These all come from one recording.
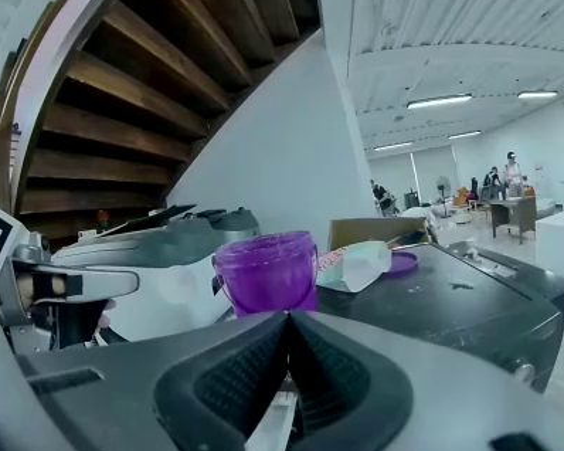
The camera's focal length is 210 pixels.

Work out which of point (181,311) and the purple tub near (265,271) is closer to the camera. The purple tub near (265,271).
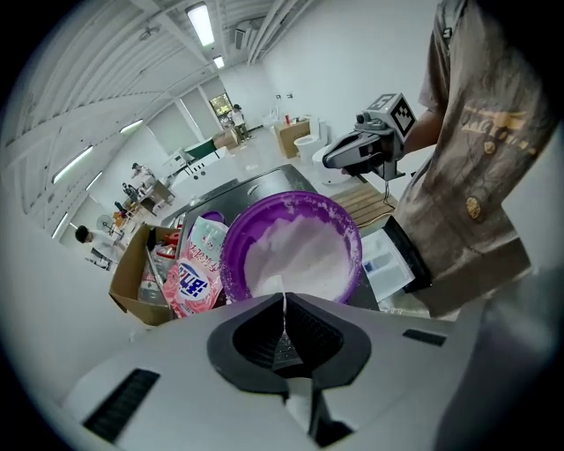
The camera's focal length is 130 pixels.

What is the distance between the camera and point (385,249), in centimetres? 28.9 cm.
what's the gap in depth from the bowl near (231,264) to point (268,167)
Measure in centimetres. 253.8 cm.
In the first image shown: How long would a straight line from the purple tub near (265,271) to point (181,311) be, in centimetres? 39.0 cm.
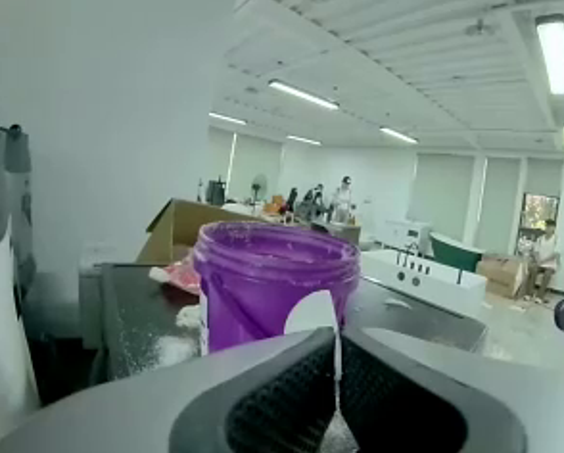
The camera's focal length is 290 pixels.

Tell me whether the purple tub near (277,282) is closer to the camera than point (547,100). Yes.
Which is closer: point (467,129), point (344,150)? Point (467,129).
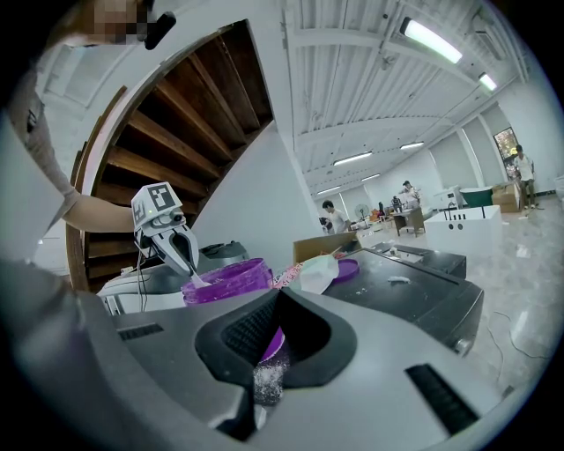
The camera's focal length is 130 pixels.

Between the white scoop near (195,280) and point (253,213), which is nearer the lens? The white scoop near (195,280).
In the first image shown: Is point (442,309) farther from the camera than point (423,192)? No.
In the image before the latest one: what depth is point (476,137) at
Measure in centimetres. 397.8 cm.
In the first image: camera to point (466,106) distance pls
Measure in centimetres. 297.4 cm.
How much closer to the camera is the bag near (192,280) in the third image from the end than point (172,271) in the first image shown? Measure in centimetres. 24.9 cm.
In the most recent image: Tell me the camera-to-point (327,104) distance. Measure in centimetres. 156.7 cm.
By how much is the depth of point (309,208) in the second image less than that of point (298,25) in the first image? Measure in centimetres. 117.4 cm.
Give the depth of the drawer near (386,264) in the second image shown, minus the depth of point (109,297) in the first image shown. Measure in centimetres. 9.2 cm.
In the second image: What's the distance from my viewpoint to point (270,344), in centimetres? 7.8 cm.
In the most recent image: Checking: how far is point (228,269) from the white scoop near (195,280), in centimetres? 9.2 cm.
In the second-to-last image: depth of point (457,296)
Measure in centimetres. 256.0 cm.
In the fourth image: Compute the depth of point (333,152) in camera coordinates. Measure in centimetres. 308.2 cm.
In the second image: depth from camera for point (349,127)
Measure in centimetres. 151.9 cm.
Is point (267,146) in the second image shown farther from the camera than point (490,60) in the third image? Yes.
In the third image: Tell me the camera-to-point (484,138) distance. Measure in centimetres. 392.9 cm.
